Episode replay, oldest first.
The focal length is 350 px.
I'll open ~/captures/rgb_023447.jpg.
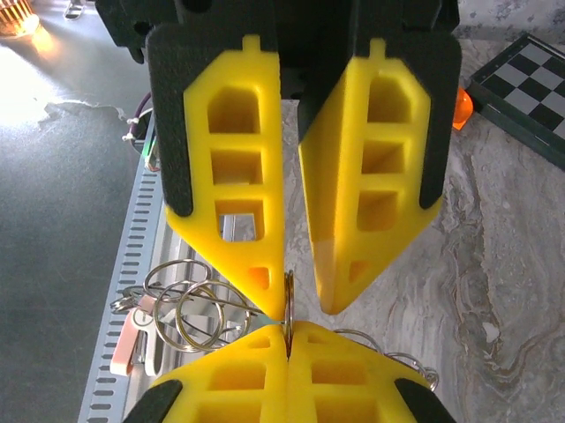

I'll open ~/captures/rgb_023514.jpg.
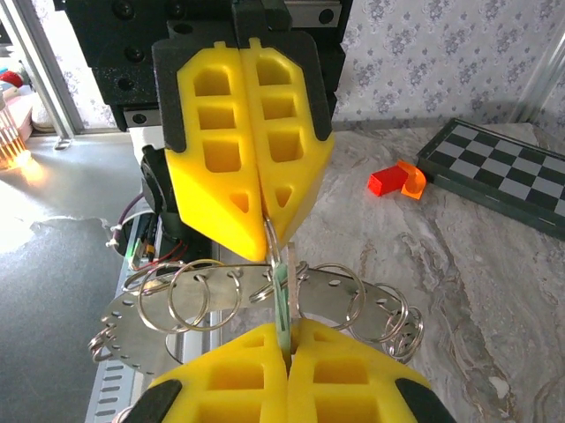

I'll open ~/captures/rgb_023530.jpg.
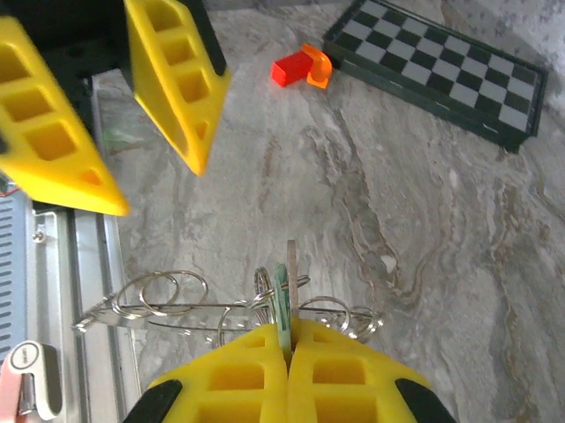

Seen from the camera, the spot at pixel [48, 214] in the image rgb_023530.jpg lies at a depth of 38.3cm.
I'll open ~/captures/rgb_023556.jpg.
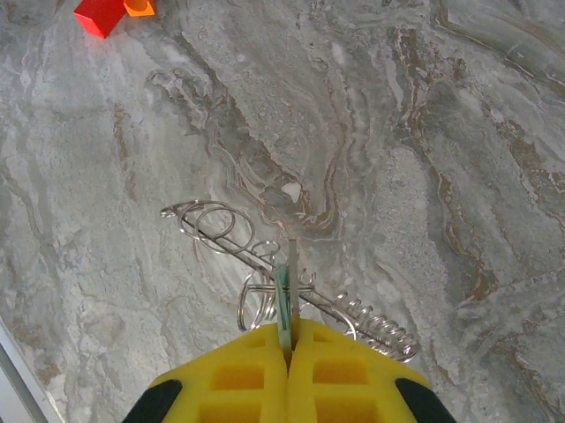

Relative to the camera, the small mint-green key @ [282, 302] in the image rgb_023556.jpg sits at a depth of 7.9cm.
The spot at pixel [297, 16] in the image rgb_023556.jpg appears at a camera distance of 41.9cm.
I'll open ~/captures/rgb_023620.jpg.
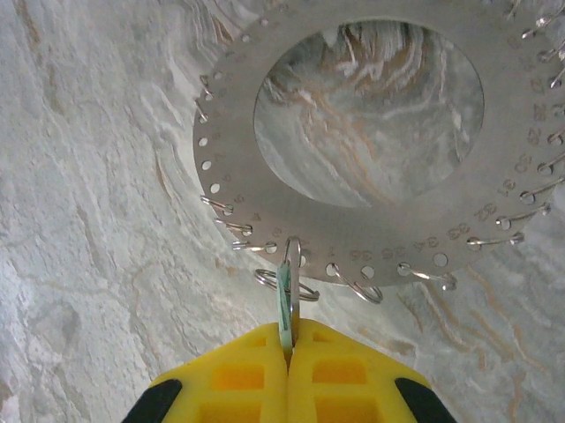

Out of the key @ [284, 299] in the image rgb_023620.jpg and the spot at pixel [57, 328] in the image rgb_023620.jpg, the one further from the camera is the spot at pixel [57, 328] in the image rgb_023620.jpg.
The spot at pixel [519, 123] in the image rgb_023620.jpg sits 13.3cm from the camera.
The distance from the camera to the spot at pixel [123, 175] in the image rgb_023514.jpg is 60.0cm.
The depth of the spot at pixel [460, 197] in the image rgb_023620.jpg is 13.7cm.
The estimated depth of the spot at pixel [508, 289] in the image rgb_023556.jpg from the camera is 31.1cm.
